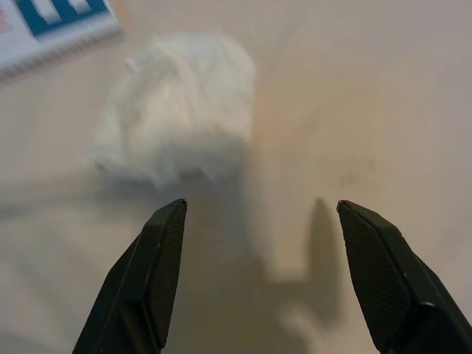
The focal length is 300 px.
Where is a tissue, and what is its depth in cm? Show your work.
Position in the image: (178, 110)
Edge pixels: (105, 105), (252, 116)
Size in the image = sqrt((252 - 105)^2 + (116 - 105)^2) = 147 px
Actual size: about 6.2 cm
Depth = focal length * actual size / size in the image = 300 * 6.2 / 147 = 12.7 cm
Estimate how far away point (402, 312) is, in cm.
6.5
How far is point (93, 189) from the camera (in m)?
0.118
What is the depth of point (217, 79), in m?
0.132
